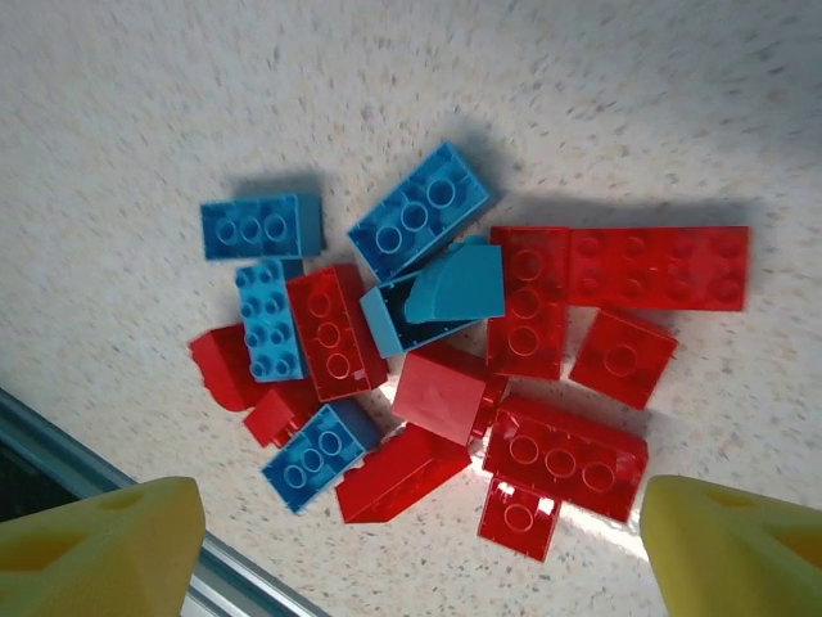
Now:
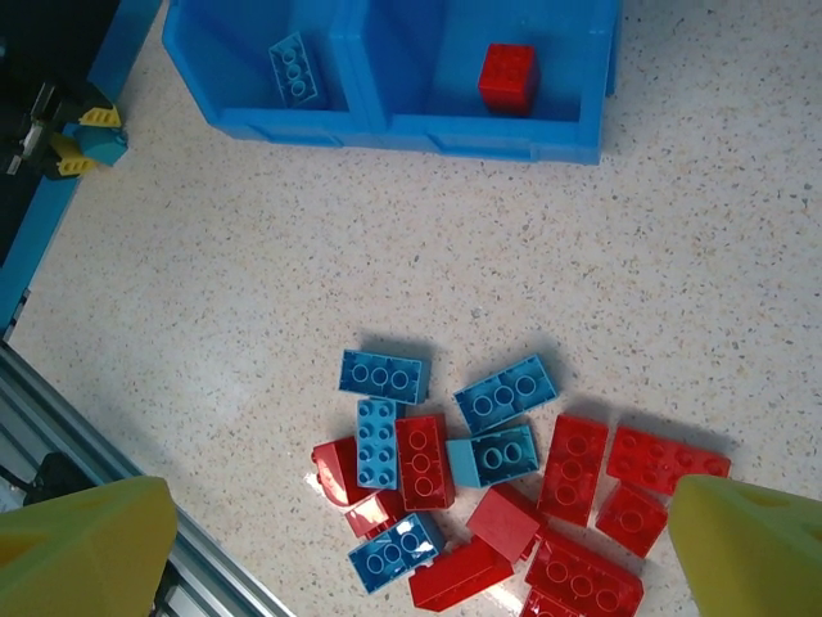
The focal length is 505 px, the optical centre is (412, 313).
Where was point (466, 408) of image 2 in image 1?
[368, 247]
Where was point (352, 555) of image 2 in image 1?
[266, 471]
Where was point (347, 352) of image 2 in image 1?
[205, 207]
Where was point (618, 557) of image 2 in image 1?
[611, 415]
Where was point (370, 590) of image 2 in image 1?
[295, 509]
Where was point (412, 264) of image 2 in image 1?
[273, 64]
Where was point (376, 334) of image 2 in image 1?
[248, 178]
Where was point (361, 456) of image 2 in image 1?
[250, 343]
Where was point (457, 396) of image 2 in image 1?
[352, 234]
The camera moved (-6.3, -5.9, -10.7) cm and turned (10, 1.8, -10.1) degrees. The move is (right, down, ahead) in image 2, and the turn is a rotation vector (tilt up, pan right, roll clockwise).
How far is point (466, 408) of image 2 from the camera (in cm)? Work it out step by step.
In image 1: (368, 247)
Lens distortion: small
Corrected for the turn = (368, 247) rotated by (-10, -1.8, 10.1) degrees = (357, 327)
Parallax in x = 357 - 466 = -109 px
Pixels from centre = 357 - 412 = -55 px
Depth = (focal length · move right - pixels from centre · move ahead) / parallax = (505 · (-6.3) - (-55) · (-10.7)) / (-109) = (-3181.5 - 588.5) / (-109) = -3770 / (-109) = 34.6 cm
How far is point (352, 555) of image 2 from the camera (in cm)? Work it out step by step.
In image 1: (266, 471)
Lens distortion: small
Corrected for the turn = (266, 471) rotated by (-10, -1.8, 10.1) degrees = (202, 543)
Parallax in x = 202 - 352 = -150 px
Pixels from centre = 202 - 412 = -210 px
Depth = (focal length · move right - pixels from centre · move ahead) / parallax = (505 · (-6.3) - (-210) · (-10.7)) / (-150) = (-3181.5 - 2247) / (-150) = -5428.5 / (-150) = 36.2 cm
